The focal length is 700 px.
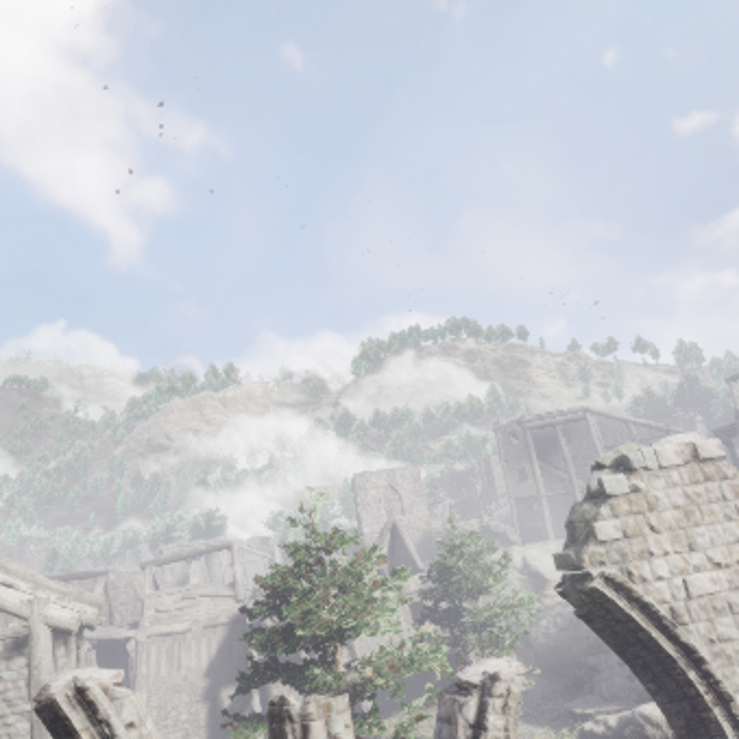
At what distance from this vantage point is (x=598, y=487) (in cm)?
1079

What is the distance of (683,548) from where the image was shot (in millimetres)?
10665

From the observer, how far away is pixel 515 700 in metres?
9.00

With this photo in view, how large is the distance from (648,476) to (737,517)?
1.55m

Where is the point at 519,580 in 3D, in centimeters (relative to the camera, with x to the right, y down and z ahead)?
(919, 1298, 4604)

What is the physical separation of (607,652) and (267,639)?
1885 centimetres

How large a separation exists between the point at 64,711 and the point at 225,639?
2849 cm

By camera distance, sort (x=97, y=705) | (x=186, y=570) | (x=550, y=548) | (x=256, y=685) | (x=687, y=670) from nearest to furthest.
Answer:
(x=97, y=705), (x=687, y=670), (x=256, y=685), (x=550, y=548), (x=186, y=570)

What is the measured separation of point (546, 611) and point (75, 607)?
89.4 feet

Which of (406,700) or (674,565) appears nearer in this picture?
(674,565)

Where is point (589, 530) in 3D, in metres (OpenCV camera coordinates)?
(3.06, 2.22, 10.40)

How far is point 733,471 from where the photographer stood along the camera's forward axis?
11407 millimetres

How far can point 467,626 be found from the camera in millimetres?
26954

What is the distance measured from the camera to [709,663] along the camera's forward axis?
32.6 ft

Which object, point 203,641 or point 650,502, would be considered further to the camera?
point 203,641

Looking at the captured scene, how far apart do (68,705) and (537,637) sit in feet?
113

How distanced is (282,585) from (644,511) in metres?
8.53

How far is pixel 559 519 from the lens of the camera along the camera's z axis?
5385cm

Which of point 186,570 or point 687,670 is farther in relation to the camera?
point 186,570

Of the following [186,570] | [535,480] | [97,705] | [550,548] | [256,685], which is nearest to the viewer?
[97,705]

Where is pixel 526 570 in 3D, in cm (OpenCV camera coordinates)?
(964, 1235, 4620)

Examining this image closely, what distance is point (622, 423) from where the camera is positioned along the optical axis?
2115 inches

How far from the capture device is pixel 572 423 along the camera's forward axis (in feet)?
180
